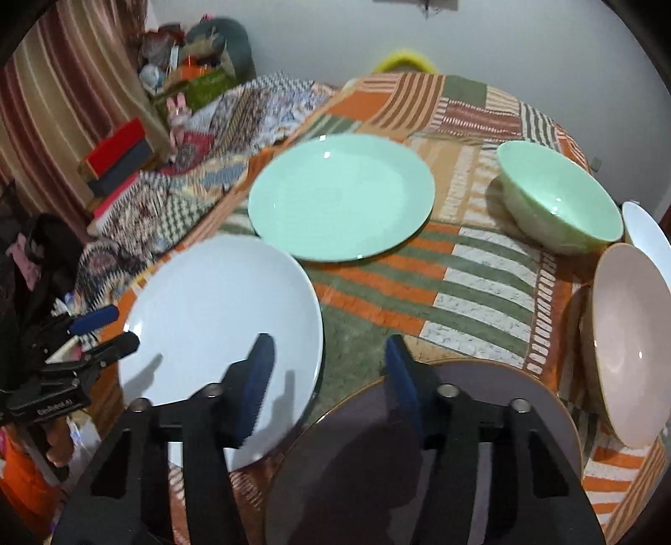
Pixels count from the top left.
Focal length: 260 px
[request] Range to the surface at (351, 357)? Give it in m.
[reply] Its depth is about 0.161 meters.
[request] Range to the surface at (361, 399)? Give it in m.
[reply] Its depth is about 0.119 meters.
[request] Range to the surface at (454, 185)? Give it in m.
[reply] Its depth is about 0.229 meters.
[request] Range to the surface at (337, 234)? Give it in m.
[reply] Its depth is about 0.224 meters.
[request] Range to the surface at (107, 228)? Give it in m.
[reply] Its depth is about 0.509 meters.
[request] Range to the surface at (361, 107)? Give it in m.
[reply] Its depth is about 0.496 meters.
